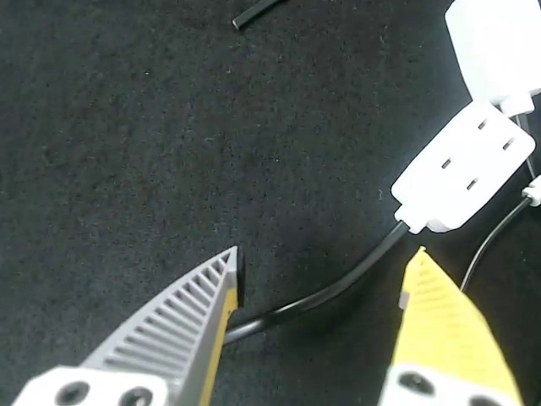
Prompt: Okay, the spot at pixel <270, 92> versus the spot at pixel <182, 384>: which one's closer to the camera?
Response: The spot at pixel <182, 384>.

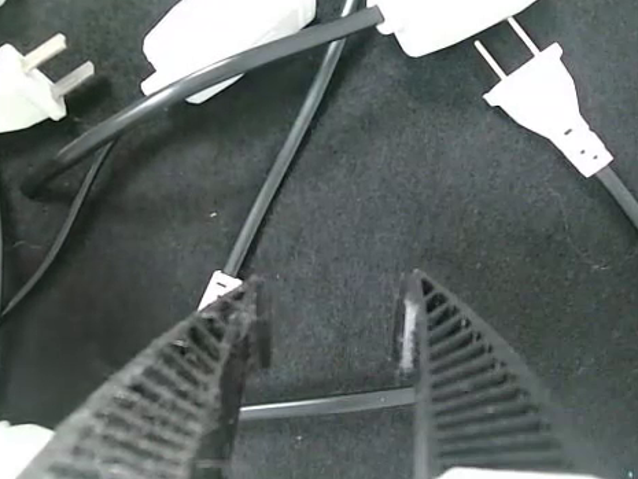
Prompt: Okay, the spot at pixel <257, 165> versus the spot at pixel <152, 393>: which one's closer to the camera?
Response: The spot at pixel <152, 393>.

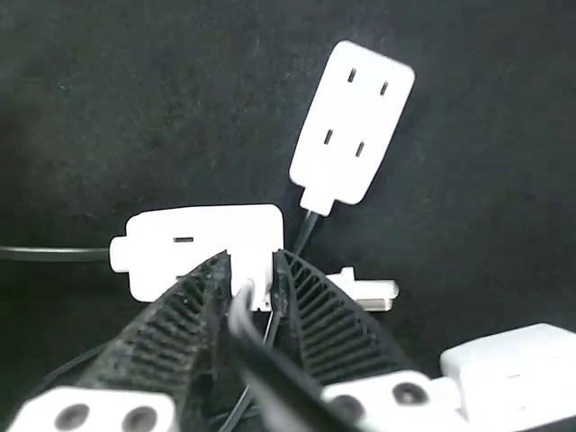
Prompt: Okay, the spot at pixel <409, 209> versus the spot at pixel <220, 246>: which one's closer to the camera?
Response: The spot at pixel <220, 246>.

